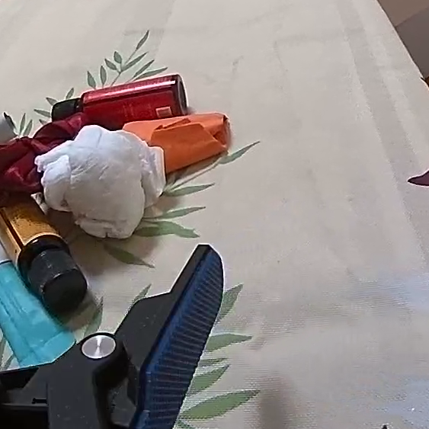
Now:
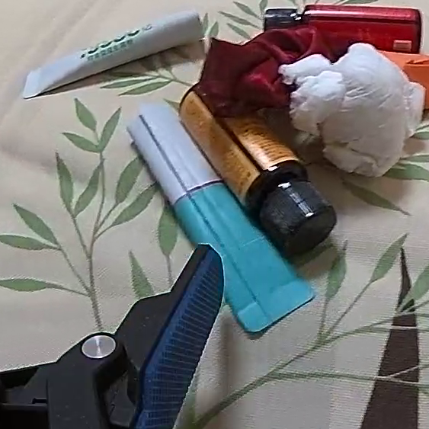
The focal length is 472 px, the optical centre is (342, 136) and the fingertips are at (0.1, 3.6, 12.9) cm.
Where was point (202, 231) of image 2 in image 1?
out of view
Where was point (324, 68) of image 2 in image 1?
[62, 153]
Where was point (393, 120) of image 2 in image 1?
[117, 187]
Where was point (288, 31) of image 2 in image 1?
[61, 122]
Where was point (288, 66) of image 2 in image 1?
[41, 156]
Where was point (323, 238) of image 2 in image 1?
[83, 296]
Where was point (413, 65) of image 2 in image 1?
[162, 130]
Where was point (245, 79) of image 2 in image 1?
[5, 174]
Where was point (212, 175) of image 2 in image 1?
[3, 256]
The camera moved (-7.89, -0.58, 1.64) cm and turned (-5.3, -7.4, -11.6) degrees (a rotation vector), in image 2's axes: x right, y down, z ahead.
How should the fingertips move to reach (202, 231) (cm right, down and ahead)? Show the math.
In image 1: out of view, so can't triangulate
Estimated depth ~ 14.0 cm
Right of the camera ~ -4.4 cm
Down from the camera ~ 2.9 cm
Offset = (right, down, depth) - fingertips = (-4.4, 2.9, 14.0) - (0.1, 3.6, 12.9) = (-4.5, -0.7, 1.1) cm
If I closed now, would that point be between the fingertips? maybe
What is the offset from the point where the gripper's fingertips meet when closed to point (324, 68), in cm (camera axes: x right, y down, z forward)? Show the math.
In image 1: (62, 153)
Lens distortion: too large to triangulate
Estimated depth ~ 15.3 cm
Right of the camera = (x - centre x) * depth / focal length = (324 - 342) * 15.3 / 472 = -0.6 cm
Down from the camera = (y - centre y) * depth / focal length = (68 - 136) * 15.3 / 472 = -2.2 cm
Offset = (right, down, depth) - fingertips = (-0.6, -2.2, 15.3) - (0.1, 3.6, 12.9) = (-0.7, -5.8, 2.4) cm
If I closed now, would that point be between the fingertips? no
